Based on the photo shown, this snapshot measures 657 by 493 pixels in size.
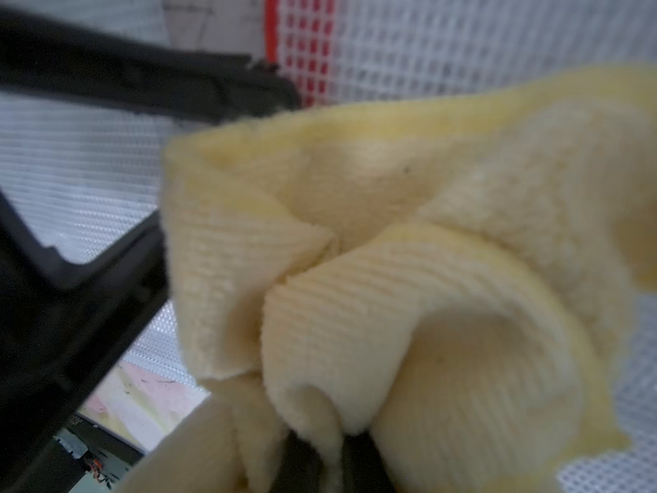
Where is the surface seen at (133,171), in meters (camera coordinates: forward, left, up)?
(0.099, 0.071, 0.025)

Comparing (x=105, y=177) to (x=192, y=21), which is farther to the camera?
(x=105, y=177)

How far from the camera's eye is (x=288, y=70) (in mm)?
66

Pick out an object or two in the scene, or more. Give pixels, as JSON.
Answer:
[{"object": "bunched yellow cloth", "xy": [404, 255]}]

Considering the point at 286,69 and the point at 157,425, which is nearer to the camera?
the point at 286,69

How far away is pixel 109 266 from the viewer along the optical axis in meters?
0.065

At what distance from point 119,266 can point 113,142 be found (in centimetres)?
5.7

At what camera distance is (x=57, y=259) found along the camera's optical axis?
0.061m

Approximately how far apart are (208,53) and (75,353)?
72 millimetres

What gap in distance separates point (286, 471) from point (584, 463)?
9.0 cm

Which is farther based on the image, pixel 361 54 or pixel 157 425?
pixel 157 425

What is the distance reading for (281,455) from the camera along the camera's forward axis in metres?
0.071

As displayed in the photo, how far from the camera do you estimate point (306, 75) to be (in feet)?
0.215

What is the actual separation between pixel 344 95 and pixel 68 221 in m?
0.142

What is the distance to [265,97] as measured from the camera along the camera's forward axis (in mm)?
63

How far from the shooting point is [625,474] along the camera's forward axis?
3.24 inches

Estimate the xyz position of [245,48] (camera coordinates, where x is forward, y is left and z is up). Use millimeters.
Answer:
(68, 21, 46)

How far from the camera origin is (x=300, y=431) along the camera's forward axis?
0.069 m
